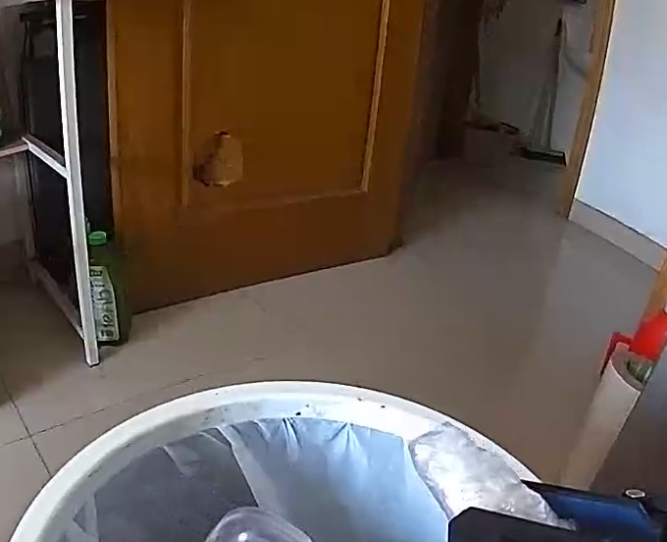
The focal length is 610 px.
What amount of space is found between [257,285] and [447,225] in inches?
33.83

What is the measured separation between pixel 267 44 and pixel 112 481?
1120 mm

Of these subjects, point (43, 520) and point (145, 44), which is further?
point (145, 44)

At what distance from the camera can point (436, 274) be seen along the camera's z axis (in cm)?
169.7

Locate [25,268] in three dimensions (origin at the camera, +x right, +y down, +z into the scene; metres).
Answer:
(-0.719, -0.035, 1.313)

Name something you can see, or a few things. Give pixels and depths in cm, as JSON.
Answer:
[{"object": "wooden door", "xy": [260, 32], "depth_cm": 118.2}]

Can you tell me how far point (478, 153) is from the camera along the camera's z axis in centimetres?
306.8

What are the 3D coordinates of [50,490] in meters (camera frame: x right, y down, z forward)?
(-0.113, 0.085, 0.211)

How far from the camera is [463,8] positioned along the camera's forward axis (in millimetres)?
2679

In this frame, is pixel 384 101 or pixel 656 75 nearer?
pixel 384 101

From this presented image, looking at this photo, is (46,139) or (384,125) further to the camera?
(384,125)

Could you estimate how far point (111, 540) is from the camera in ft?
0.783

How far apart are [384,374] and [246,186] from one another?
49.9 cm

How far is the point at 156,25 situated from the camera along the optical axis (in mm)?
1041

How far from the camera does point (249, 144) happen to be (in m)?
1.282

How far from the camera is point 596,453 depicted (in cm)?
92.1

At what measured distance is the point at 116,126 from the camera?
1079 millimetres

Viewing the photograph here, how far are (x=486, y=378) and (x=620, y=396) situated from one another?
0.405 meters
